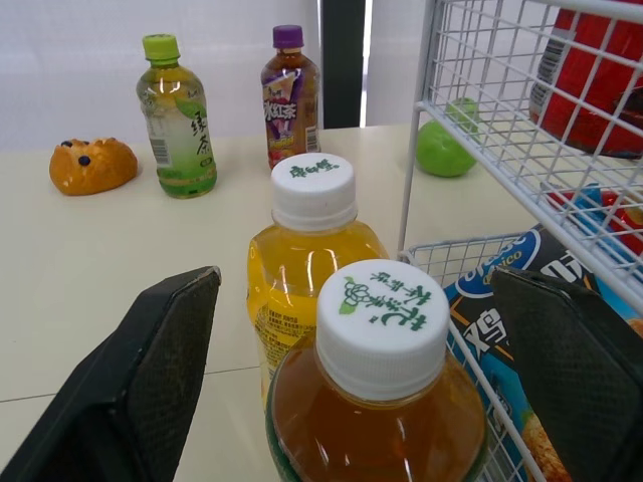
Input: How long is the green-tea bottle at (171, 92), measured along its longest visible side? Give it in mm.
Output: 158
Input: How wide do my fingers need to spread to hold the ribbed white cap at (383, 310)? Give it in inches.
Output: 1.1
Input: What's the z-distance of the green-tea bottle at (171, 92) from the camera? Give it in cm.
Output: 37.5
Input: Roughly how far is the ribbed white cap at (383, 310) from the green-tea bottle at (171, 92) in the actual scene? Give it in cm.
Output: 36.6
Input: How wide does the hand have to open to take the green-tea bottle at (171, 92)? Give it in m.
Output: 0.059
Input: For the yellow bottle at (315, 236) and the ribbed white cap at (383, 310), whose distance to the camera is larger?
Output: yellow bottle
